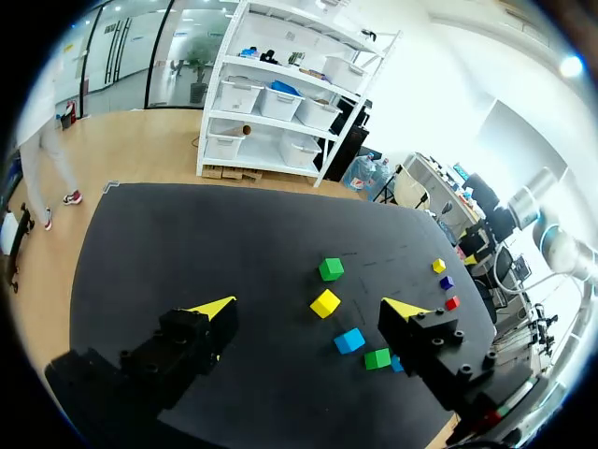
What's the range from the camera to pixel (418, 311)? A rough figure will do.
Answer: about 80 mm
For this image, determine the depth of pixel (441, 201). A rough figure will do.
Answer: about 2617 mm
which of pixel (404, 191) and pixel (253, 286) does the camera see from farther away
Answer: pixel (404, 191)
Find the depth of pixel (306, 225). A rough figure will do.
Answer: about 418 mm
